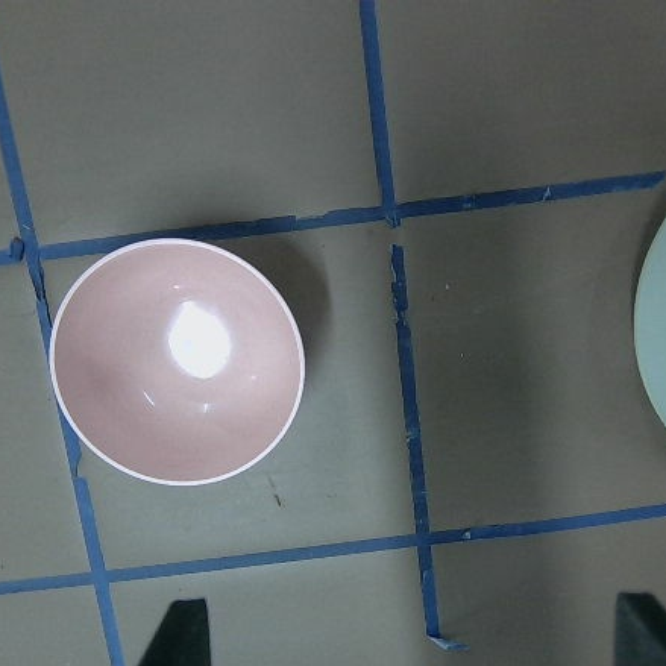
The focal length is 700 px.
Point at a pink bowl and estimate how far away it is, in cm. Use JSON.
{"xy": [178, 355], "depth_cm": 47.2}
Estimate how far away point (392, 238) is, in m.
0.467
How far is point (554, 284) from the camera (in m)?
0.476
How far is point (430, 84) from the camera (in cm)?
44.7
